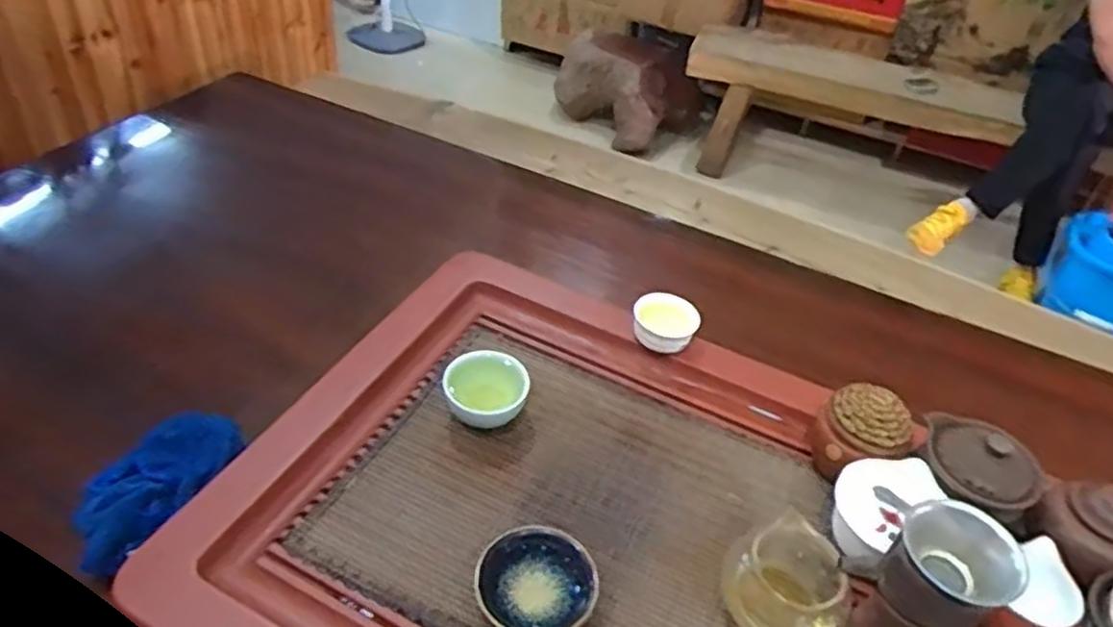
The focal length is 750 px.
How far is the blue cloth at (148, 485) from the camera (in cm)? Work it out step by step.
Edges: (79, 569), (232, 419)
Physical size ≈ 17.0 cm
Size in the image = √((232 - 79)² + (569 - 419)²) = 214 px
Distance = focal length · physical size / size in the image = 750 · 17.0 / 214 = 59.6 cm
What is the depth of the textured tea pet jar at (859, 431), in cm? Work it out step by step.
Edges: (813, 466), (925, 428)
Physical size ≈ 10.0 cm
Size in the image = √((925 - 813)² + (466 - 428)²) = 118 px
Distance = focal length · physical size / size in the image = 750 · 10.0 / 118 = 63.6 cm
